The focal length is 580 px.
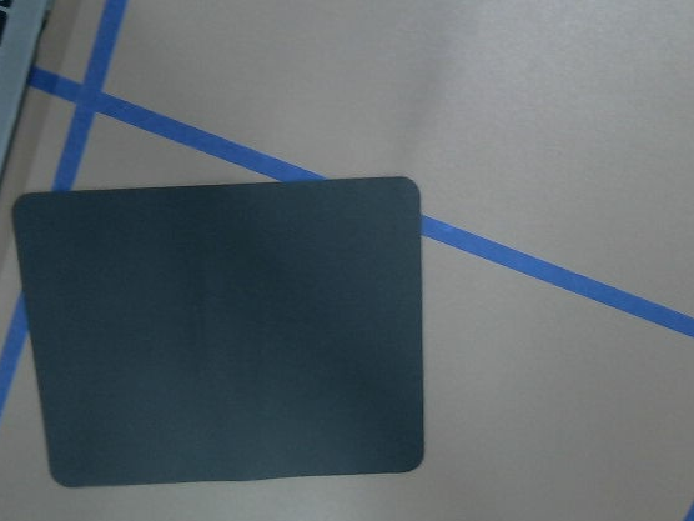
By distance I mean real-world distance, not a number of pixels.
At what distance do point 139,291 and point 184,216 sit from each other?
47 millimetres

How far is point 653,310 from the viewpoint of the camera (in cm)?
31.0

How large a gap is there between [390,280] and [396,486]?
120mm

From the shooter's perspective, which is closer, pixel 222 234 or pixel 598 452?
pixel 222 234

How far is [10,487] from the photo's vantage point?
1.042 feet

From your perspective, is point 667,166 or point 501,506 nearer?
point 667,166

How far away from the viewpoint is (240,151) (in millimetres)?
289

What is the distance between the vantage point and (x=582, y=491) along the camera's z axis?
1.080 feet

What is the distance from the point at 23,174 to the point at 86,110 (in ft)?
0.153

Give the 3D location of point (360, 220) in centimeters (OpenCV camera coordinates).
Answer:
(0.7, -2.1, 29.7)

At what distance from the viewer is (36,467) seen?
316 mm

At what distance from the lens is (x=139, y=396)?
31.0 centimetres

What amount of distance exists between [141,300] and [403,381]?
0.146m

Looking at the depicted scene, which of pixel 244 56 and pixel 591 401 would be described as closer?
pixel 244 56

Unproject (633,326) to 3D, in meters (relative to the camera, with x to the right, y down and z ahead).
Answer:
(0.154, 0.036, 0.312)

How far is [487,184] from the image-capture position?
0.296 m

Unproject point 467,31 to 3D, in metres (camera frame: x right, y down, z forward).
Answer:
(0.058, -0.111, 0.282)

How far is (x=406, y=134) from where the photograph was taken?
0.951 feet

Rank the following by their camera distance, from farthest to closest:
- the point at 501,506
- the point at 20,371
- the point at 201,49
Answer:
the point at 501,506
the point at 20,371
the point at 201,49

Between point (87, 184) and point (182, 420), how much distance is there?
0.135 metres

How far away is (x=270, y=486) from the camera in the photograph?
0.322 m

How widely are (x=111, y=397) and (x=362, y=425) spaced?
13.8cm

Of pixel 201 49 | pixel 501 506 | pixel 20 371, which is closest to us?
pixel 201 49
